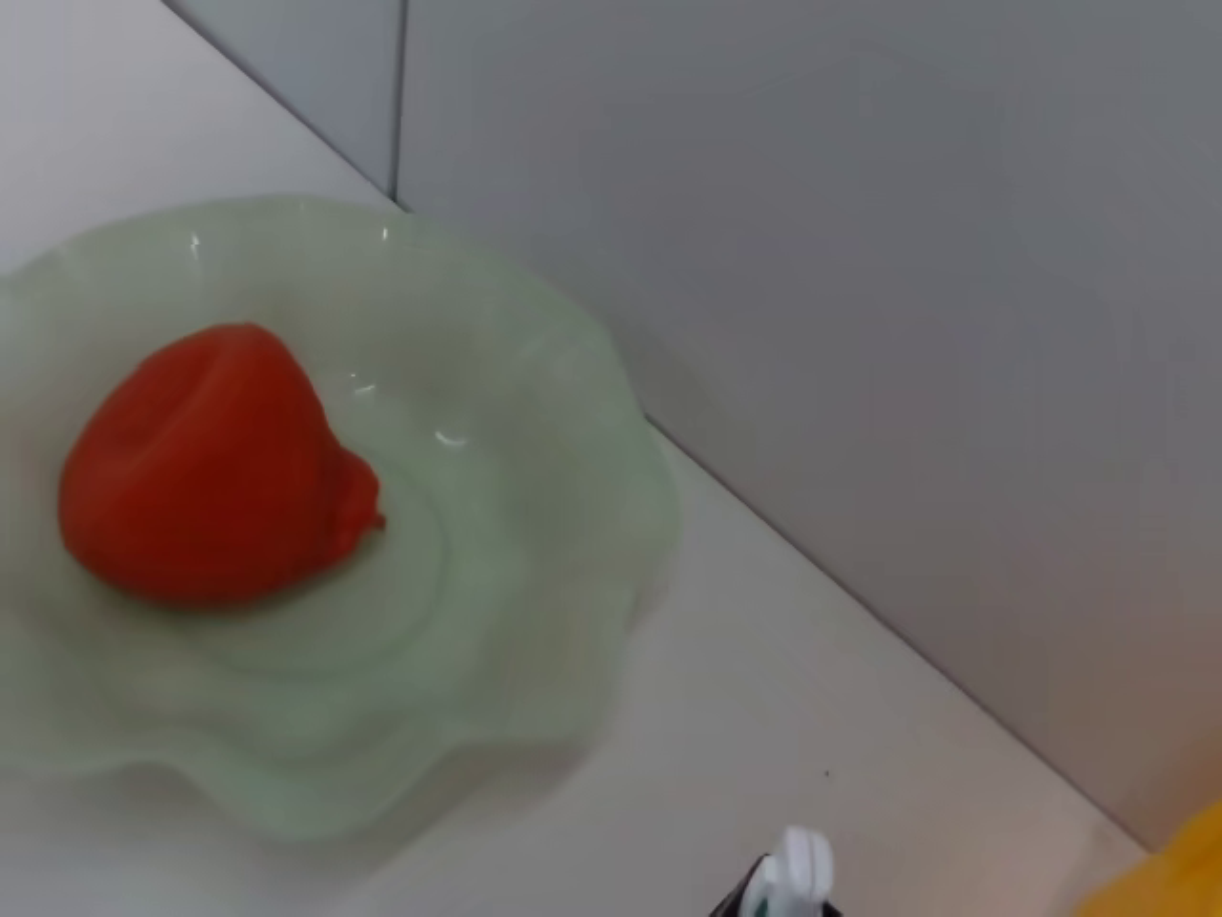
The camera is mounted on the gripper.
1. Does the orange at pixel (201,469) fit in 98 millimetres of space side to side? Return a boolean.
True
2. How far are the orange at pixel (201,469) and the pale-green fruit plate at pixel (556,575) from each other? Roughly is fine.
My estimate is 110 millimetres.
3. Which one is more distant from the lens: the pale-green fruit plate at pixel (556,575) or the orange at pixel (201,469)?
The more distant is the pale-green fruit plate.
